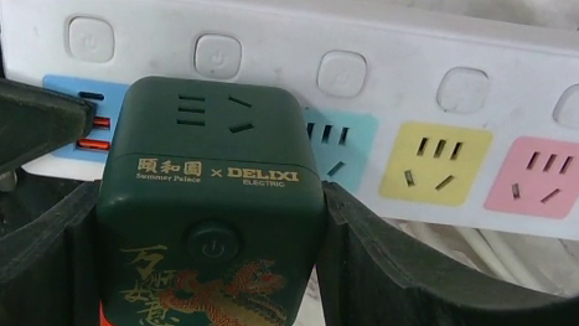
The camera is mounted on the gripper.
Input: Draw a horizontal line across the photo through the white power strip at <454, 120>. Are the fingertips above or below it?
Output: below
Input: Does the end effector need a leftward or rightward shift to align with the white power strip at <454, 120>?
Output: right
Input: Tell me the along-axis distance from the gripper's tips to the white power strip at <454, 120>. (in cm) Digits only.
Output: 3.0
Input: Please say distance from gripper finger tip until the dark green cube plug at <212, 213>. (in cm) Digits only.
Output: 3.5
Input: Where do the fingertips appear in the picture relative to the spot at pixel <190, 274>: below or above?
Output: above
